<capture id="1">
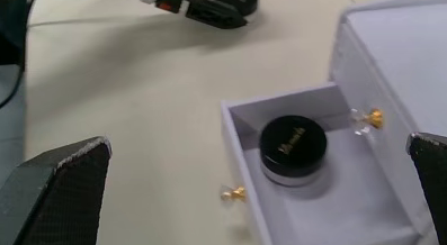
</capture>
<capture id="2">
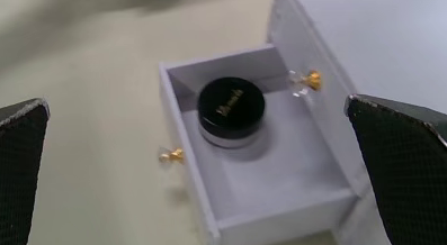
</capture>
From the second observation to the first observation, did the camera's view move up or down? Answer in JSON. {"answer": "up"}
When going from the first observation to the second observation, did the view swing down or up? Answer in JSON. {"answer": "down"}
